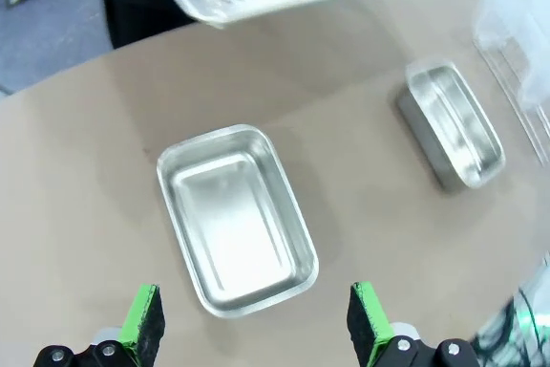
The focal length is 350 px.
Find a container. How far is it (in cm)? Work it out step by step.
Location: (249, 255)
Opposite edges: (205, 134), (268, 306)
Size in pixels = sqrt((268 - 205)^2 + (306 - 134)^2) = 183 px
Physical size: about 20.2 cm
Distance from the camera = focal length * physical size / size in pixels = 350 * 20.2 / 183 = 38.6 cm
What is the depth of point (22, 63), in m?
1.369
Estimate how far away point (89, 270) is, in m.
0.363
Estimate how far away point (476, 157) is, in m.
0.468
